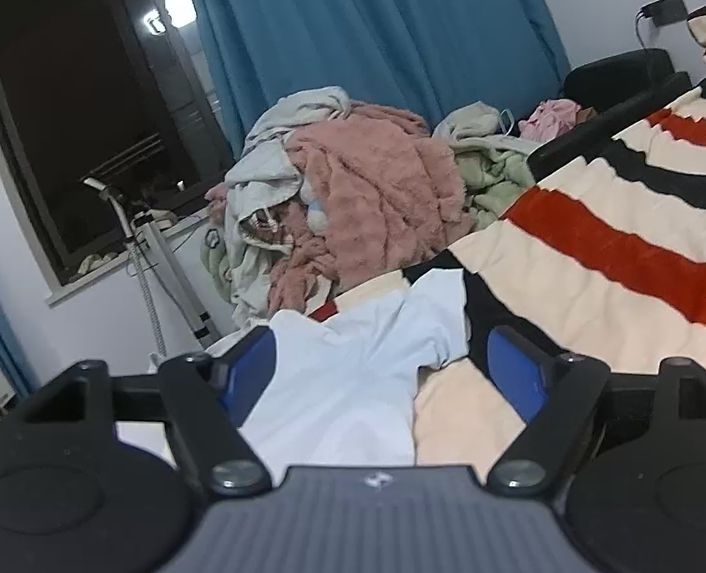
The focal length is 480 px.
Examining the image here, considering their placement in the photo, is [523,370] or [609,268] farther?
[609,268]

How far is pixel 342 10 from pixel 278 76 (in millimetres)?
368

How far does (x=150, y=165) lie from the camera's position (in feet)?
6.037

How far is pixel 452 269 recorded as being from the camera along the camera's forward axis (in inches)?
27.87

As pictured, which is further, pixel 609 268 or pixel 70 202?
pixel 70 202

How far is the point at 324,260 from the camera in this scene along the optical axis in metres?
1.344

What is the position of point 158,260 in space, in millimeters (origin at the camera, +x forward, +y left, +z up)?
(1499, 644, 70)

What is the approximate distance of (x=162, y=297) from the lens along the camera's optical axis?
1.689 metres

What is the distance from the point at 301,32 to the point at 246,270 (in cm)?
93.7

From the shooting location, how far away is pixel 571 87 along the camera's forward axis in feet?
5.570

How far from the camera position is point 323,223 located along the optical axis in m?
1.315

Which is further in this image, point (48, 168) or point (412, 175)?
point (48, 168)

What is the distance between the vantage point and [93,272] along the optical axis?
1.770 metres

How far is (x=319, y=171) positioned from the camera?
1245mm

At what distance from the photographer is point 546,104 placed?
1.550 m

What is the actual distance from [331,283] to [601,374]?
1291 mm

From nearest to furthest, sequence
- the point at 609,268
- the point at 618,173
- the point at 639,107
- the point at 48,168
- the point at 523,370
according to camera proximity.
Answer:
1. the point at 523,370
2. the point at 609,268
3. the point at 618,173
4. the point at 639,107
5. the point at 48,168

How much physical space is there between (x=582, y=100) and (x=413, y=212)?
3.213ft

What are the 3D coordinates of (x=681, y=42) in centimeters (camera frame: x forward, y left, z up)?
(116.8, -109.7, 77.6)

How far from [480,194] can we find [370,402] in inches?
39.95

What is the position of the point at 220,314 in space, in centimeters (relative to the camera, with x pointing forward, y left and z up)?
(174.7, 49.0, -11.0)

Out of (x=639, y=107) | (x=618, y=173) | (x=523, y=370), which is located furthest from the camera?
(x=639, y=107)

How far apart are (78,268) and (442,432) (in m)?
1.896
